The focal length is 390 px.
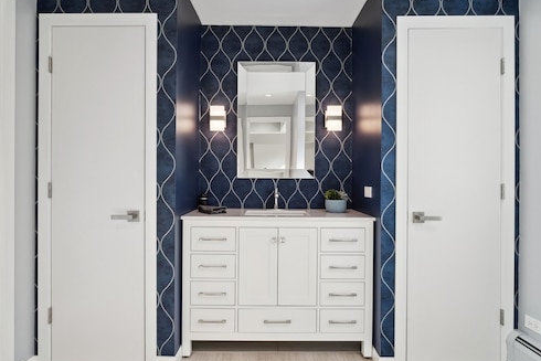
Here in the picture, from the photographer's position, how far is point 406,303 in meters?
2.61

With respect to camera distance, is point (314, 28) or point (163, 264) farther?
point (314, 28)

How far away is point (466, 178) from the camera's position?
262cm

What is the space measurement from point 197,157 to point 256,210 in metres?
0.70

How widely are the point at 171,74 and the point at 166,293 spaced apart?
145 centimetres

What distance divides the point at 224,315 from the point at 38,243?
1347mm

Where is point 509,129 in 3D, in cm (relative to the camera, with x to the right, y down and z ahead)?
(156, -33, 261)

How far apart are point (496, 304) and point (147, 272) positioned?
231 cm

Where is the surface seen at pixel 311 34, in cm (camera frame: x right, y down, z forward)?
(37, -129, 352)

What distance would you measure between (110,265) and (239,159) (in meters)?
1.43

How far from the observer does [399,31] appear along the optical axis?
104 inches

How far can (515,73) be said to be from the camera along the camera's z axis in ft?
8.63

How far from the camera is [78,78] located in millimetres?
2605

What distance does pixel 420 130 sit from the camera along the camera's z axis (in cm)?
263

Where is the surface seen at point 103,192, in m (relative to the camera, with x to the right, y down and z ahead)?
(-1.11, 0.08, 2.60)

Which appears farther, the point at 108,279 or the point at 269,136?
the point at 269,136

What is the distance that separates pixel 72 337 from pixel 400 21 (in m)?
3.02

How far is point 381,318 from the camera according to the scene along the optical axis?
8.59ft

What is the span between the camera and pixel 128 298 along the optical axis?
259 centimetres

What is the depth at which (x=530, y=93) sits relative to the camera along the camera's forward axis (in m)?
2.54
